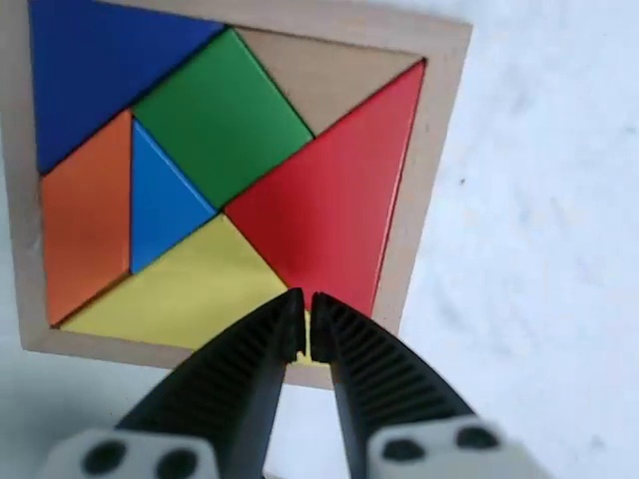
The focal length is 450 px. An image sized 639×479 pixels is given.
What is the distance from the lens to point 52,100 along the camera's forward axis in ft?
0.417

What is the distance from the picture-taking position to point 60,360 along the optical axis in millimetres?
162

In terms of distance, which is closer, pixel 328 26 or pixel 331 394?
pixel 328 26

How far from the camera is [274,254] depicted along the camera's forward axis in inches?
5.81

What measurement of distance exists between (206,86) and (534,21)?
3.52 inches

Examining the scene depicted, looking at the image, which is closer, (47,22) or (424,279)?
(47,22)

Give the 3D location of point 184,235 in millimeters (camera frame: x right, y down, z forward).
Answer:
(-41, 1, 143)

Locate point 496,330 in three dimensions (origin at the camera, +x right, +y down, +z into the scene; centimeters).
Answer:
(6.3, 3.4, 15.6)

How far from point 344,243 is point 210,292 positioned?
0.158 ft

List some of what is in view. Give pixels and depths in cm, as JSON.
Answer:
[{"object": "tray", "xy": [431, 150], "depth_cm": 13.3}, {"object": "wood-coloured triangle", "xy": [328, 86], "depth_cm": 12.7}]

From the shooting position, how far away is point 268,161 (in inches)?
5.28

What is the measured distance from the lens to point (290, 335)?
0.121m

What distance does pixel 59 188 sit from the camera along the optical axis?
5.39 inches

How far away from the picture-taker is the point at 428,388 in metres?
0.091

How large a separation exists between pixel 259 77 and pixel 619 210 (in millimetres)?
115

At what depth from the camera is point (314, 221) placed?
0.143 m

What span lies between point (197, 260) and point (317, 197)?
0.146 feet
